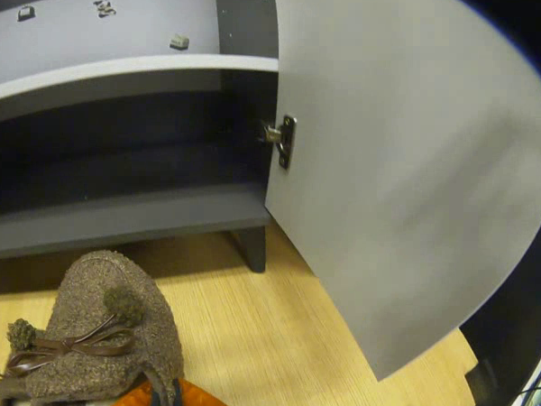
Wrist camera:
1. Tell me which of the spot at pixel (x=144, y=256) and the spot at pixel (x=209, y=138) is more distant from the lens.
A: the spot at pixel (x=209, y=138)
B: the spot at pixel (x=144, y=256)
A: the spot at pixel (x=209, y=138)
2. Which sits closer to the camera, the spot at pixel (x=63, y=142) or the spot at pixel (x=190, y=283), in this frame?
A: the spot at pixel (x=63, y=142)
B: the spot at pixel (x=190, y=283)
B: the spot at pixel (x=190, y=283)
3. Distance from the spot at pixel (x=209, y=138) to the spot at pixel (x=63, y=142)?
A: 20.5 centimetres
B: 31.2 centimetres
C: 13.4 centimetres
B: 31.2 centimetres
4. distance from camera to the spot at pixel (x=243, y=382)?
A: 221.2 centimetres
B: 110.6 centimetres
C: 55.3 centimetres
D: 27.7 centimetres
D: 27.7 centimetres
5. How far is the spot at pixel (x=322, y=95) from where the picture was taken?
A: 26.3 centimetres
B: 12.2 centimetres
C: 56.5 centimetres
A: 26.3 centimetres
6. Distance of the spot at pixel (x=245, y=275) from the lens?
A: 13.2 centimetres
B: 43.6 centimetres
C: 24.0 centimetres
B: 43.6 centimetres
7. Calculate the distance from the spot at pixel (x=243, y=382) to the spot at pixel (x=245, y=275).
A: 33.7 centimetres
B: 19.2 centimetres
B: 19.2 centimetres
